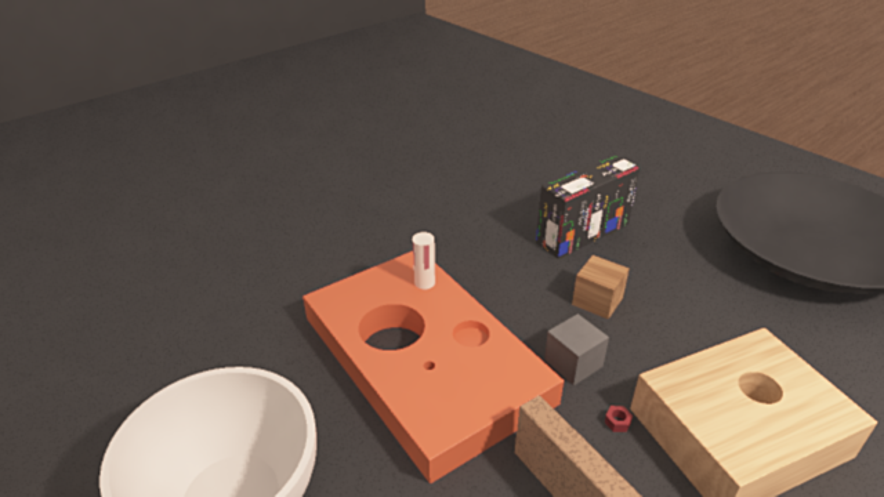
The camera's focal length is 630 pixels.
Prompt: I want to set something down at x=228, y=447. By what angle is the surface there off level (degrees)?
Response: 44

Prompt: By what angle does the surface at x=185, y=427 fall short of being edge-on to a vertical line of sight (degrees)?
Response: 27

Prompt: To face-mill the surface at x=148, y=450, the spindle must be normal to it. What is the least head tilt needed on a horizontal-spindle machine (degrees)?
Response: 22

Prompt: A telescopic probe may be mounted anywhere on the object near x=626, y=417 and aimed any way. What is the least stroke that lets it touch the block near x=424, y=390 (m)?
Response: 0.034

